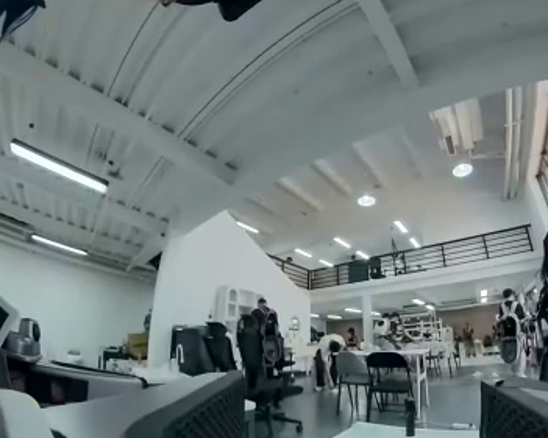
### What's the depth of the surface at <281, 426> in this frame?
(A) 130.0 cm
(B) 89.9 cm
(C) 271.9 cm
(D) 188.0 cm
D

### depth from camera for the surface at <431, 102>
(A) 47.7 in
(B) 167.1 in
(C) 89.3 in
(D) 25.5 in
A

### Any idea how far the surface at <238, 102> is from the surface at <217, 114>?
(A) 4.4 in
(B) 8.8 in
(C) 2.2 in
B

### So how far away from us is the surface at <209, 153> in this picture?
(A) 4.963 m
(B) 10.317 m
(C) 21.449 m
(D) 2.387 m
D

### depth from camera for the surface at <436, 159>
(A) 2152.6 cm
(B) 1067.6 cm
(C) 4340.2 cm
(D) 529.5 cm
D

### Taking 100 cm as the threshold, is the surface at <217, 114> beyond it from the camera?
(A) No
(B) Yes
B

